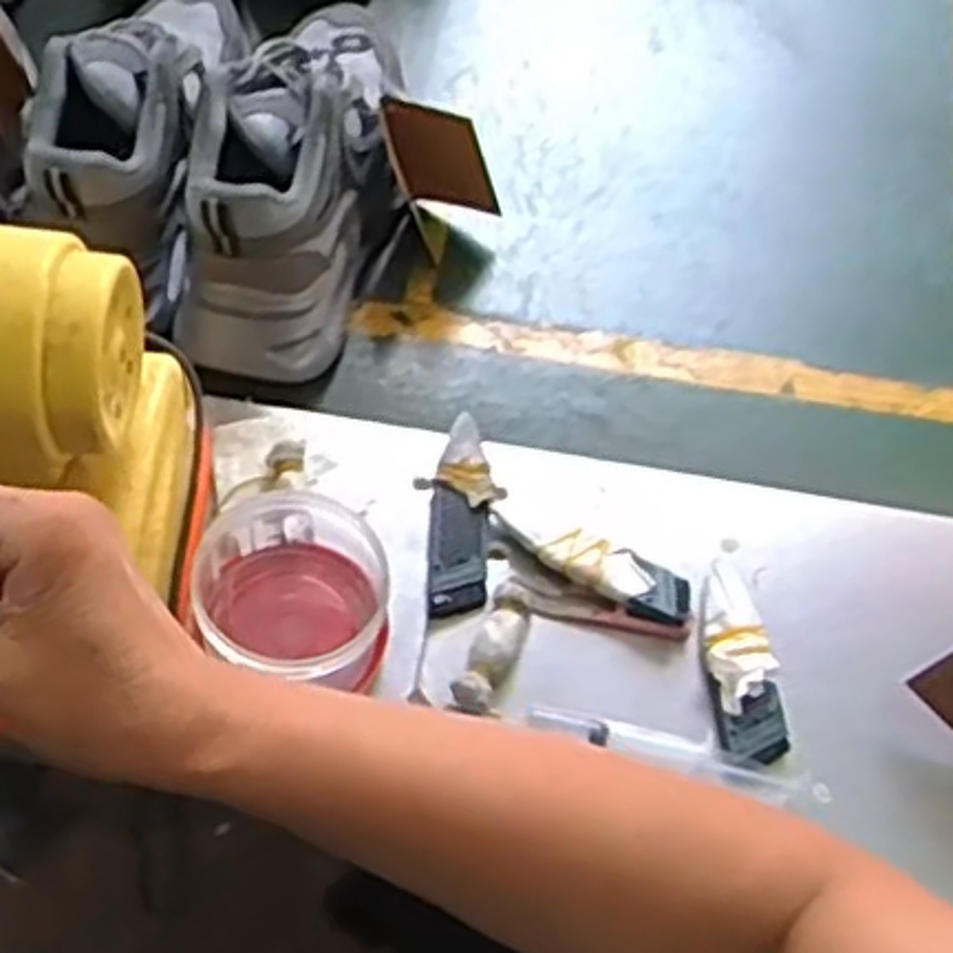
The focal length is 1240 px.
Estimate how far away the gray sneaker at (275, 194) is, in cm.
80.5
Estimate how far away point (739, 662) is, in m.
0.66
